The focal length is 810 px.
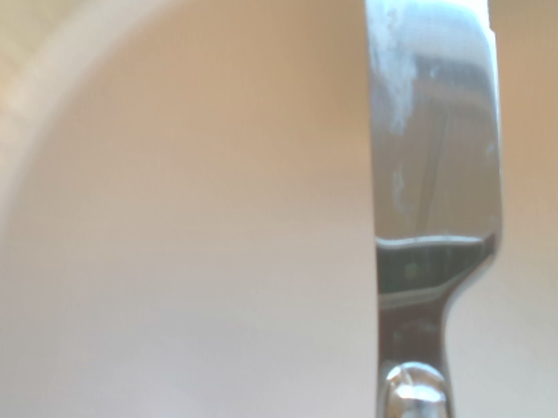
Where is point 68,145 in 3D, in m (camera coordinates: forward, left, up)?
(0.190, 0.050, 0.015)

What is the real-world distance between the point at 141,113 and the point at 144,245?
0.037 metres

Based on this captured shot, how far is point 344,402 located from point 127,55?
0.393 ft

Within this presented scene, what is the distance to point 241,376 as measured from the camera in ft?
0.767

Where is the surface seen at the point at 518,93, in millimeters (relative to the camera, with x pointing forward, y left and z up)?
(217, -63, 30)

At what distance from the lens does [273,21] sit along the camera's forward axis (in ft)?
0.654

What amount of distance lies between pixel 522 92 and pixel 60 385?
0.140 metres

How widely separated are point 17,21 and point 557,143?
0.159 m

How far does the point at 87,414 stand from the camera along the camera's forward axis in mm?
203

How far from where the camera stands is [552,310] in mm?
246

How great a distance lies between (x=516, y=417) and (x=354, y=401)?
50mm

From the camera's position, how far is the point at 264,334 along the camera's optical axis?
23.6cm

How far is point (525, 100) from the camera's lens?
218 mm

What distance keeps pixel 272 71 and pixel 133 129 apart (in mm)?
39

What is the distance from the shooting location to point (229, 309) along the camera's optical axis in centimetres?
23.2

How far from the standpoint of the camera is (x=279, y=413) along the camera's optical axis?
0.775 feet

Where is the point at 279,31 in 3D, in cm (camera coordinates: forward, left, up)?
(20.2, 0.0, 4.4)

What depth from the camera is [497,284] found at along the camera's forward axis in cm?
24.8
